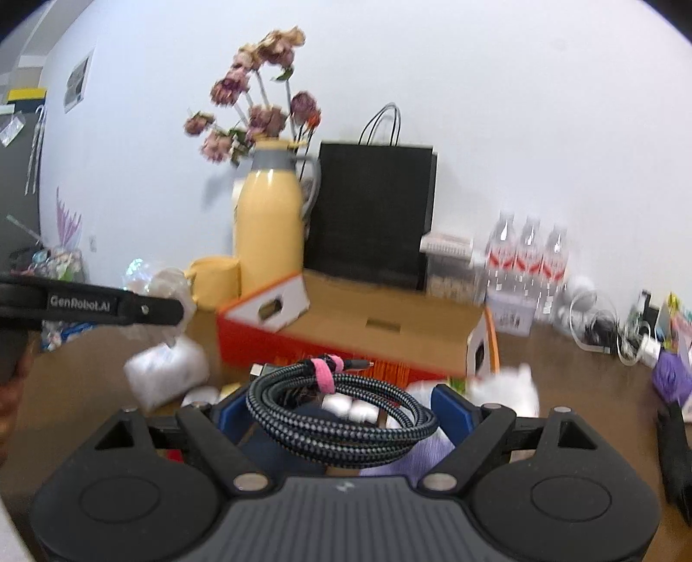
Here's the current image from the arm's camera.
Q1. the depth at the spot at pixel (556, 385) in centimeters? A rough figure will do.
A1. 40

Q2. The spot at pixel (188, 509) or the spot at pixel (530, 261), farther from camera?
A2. spot at pixel (530, 261)

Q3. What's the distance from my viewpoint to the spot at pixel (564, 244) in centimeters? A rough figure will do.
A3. 57

